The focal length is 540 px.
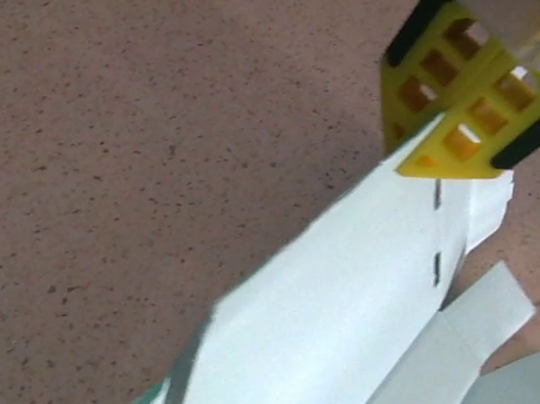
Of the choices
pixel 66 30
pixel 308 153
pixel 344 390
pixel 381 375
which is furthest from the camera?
pixel 66 30

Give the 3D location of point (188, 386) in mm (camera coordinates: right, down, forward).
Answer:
(-21, 48, 134)

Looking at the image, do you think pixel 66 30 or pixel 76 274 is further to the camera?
pixel 66 30

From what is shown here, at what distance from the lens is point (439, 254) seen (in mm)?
256

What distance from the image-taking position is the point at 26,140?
1.035 ft

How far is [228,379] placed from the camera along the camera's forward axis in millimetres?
148

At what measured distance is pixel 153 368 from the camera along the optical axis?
24.7 centimetres

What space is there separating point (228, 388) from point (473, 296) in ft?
0.58

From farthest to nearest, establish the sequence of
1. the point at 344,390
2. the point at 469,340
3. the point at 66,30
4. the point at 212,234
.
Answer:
the point at 66,30 → the point at 212,234 → the point at 469,340 → the point at 344,390

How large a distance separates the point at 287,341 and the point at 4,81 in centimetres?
27.0

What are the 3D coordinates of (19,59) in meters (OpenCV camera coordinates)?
(-0.161, -0.091, 0.352)

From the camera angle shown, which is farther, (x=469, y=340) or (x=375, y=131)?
(x=375, y=131)

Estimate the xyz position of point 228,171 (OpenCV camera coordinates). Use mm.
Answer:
(-24, -18, 322)

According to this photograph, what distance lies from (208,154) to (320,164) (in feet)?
0.23

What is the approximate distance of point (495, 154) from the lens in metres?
0.15

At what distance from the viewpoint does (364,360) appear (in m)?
0.22

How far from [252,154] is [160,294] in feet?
0.35

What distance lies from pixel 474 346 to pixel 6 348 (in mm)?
230

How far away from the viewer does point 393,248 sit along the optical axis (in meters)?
0.21

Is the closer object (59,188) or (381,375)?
(381,375)

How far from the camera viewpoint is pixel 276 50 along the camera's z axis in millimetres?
389

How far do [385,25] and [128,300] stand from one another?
0.949 ft

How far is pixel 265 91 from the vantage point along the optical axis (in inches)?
14.34
